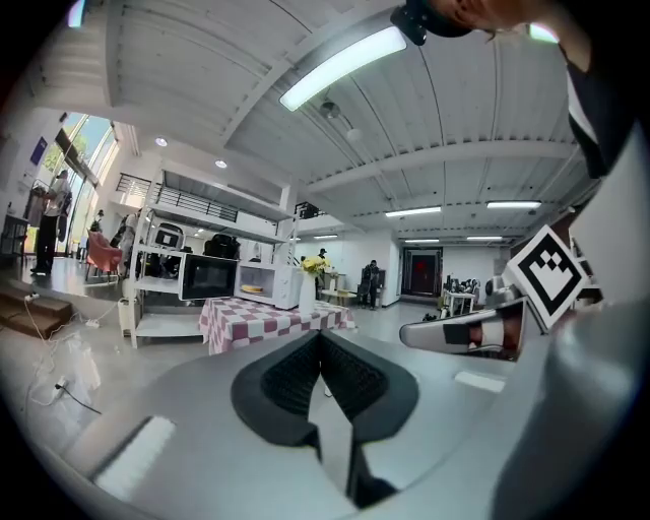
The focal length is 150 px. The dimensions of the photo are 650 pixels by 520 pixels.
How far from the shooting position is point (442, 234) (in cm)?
454.6

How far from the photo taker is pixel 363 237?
17.010ft

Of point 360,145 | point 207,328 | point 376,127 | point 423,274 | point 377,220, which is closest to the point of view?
point 207,328

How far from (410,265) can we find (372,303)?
2.59 m

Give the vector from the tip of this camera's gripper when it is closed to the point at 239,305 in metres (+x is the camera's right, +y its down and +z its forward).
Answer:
(-0.479, 0.223, 0.674)

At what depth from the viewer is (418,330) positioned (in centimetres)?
13.6

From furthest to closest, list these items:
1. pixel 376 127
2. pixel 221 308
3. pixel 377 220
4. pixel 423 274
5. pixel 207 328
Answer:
pixel 423 274 > pixel 377 220 > pixel 376 127 > pixel 207 328 > pixel 221 308

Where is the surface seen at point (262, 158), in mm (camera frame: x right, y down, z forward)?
(-1061, -1736, 2349)

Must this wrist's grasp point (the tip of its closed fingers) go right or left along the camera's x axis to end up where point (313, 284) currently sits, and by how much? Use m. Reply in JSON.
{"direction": "left", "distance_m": 0.059}

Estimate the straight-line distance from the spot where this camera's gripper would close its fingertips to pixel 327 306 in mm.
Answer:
1025

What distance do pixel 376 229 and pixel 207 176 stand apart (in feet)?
17.34

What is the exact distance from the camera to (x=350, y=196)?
3.50m

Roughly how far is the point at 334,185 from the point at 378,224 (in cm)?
270.3

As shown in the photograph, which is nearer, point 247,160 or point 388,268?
point 247,160

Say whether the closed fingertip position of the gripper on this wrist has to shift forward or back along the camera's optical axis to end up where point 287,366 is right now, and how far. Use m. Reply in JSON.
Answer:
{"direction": "back", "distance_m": 0.045}

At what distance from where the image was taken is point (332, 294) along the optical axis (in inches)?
90.21

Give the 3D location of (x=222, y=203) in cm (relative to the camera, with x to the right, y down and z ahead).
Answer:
(-147.0, -78.5, 196.9)

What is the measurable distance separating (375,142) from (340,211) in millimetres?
2421

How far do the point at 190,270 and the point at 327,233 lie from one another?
516.8 centimetres

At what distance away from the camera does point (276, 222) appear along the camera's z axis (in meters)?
2.71

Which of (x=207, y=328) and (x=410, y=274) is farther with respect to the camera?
(x=410, y=274)

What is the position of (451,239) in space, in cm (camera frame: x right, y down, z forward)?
(479.5, -64.8, 469.1)

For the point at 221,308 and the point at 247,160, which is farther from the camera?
the point at 247,160

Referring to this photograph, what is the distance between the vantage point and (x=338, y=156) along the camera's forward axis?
2.26m

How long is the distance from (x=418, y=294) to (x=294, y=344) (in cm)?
650.3

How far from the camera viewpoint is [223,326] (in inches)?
20.36

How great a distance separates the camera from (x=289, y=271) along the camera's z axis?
0.82m
